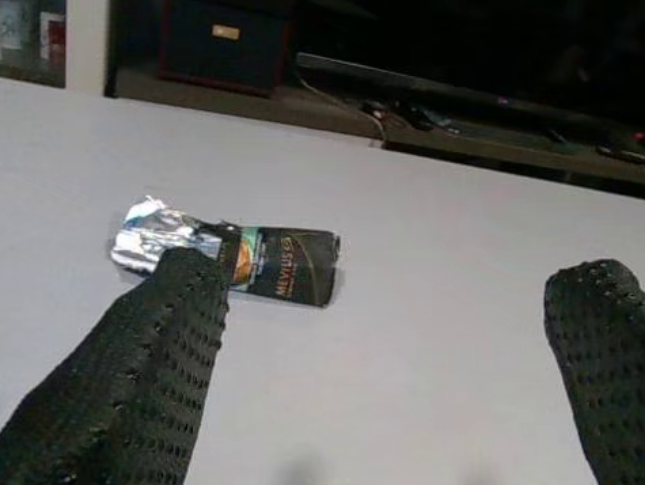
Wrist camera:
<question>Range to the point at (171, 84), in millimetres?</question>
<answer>1005 millimeters</answer>
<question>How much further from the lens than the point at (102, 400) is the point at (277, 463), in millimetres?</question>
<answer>159 millimeters</answer>
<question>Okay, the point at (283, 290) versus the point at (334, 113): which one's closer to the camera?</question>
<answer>The point at (283, 290)</answer>
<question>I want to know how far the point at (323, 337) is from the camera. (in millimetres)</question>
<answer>300 millimeters</answer>
